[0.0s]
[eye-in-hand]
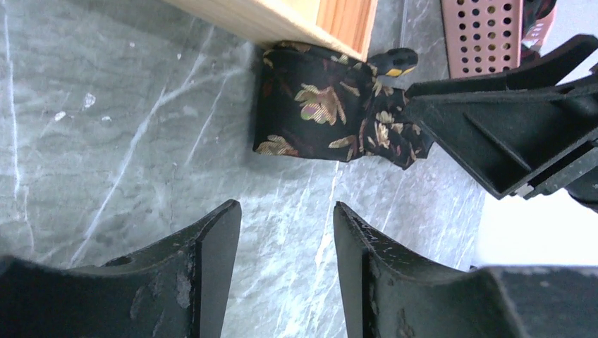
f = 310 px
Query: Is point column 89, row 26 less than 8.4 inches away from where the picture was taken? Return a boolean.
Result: True
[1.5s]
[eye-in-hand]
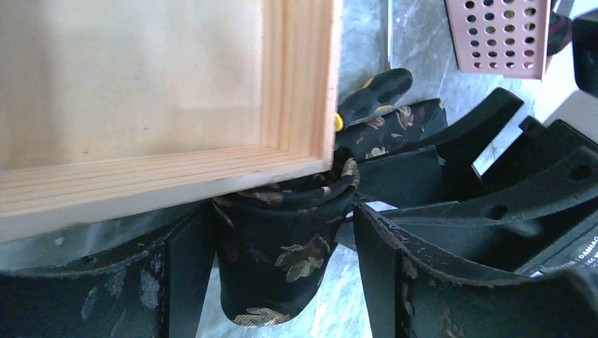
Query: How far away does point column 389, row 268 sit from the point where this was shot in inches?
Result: 3.5 inches.
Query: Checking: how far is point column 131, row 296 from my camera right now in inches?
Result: 2.7 inches.
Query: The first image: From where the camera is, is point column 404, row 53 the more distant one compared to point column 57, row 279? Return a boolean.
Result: True
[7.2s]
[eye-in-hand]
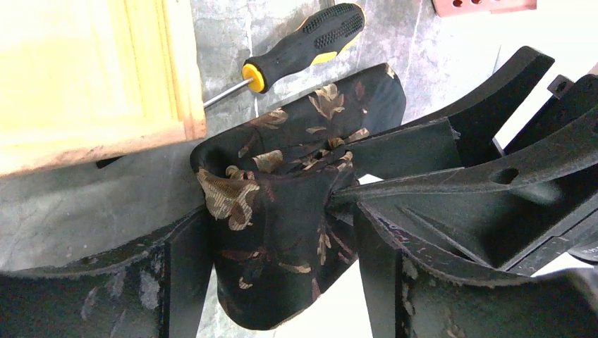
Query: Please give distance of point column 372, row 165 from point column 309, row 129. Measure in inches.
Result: 2.0 inches.
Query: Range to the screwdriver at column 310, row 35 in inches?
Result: 6.1 inches.
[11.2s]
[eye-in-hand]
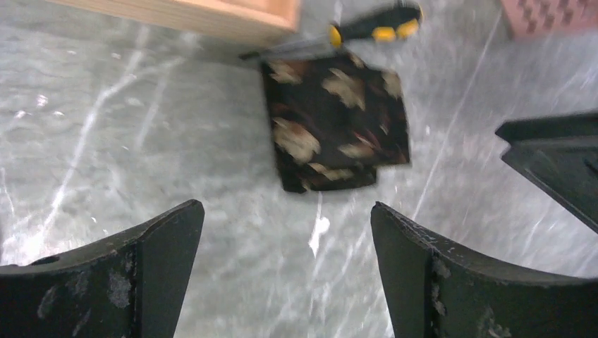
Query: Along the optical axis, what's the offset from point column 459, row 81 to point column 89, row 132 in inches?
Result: -5.1 inches.
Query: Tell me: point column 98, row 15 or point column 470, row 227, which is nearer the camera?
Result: Point column 98, row 15.
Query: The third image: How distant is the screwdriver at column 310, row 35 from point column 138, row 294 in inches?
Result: 5.4 inches.
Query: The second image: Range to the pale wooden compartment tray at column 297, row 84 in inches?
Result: 5.6 inches.
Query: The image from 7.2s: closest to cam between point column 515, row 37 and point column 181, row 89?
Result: Point column 181, row 89.
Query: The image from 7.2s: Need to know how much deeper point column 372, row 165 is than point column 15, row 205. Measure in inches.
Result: 3.8 inches.
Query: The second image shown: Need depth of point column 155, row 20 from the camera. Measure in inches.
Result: 4.7 inches.
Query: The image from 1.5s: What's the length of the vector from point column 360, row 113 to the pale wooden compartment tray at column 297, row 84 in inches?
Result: 3.0 inches.
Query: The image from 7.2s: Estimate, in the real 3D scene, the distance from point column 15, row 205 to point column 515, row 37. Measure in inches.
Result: 27.5 inches.
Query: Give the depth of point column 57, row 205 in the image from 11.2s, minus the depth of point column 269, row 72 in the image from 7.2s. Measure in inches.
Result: 1.6 inches.
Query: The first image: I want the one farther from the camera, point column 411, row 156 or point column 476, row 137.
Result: Point column 411, row 156.
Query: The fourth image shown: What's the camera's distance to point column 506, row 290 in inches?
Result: 2.1 inches.
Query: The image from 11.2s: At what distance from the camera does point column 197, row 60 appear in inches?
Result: 8.2 inches.
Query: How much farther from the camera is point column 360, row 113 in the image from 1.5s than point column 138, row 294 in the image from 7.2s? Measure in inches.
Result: 5.2 inches.
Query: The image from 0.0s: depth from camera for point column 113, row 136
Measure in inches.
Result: 5.7 inches.
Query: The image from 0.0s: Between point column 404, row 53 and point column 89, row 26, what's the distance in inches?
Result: 9.7 inches.
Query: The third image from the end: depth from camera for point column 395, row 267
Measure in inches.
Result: 3.2 inches.
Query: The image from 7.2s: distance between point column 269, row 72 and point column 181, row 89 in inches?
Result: 2.7 inches.
